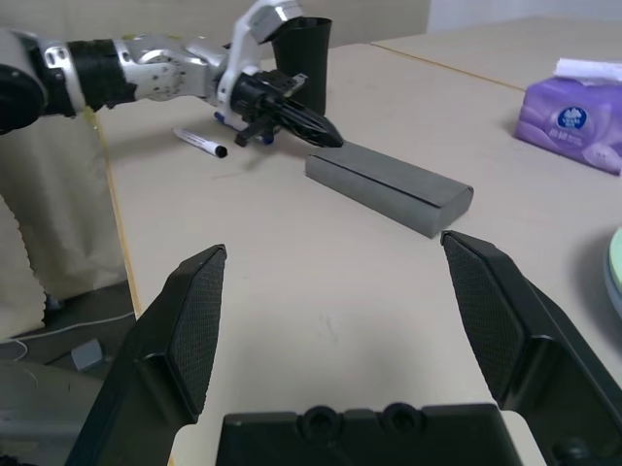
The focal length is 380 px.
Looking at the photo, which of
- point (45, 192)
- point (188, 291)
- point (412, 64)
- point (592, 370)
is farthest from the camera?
point (45, 192)

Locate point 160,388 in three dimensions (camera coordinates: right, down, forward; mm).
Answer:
(-32, 34, 83)

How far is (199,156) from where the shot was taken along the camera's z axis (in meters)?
0.453

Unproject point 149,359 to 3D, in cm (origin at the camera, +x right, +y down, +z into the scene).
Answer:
(-3.3, 2.6, 7.9)

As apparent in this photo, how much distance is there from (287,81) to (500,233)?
26.1cm

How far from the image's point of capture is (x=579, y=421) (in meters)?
0.069

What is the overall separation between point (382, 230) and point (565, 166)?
0.753ft

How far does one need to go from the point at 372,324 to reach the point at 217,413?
0.110 meters

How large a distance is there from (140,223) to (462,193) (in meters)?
0.287

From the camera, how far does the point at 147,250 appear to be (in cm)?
31.9

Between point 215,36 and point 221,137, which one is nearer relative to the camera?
point 221,137

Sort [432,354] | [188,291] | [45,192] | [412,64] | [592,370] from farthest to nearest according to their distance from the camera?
[45,192] → [412,64] → [432,354] → [188,291] → [592,370]

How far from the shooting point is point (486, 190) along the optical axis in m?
0.368

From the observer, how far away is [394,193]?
331 mm

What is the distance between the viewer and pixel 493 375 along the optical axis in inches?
3.60

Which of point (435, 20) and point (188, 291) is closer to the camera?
point (188, 291)

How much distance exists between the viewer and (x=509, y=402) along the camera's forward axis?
3.37 inches

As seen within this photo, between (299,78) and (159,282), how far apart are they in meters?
0.271

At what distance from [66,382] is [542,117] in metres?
0.572

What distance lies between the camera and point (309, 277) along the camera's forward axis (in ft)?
0.948

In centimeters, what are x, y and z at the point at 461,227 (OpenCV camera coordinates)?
(13.1, -0.5, 32.4)

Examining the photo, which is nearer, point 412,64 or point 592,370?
point 592,370

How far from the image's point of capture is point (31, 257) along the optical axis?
1.141 m
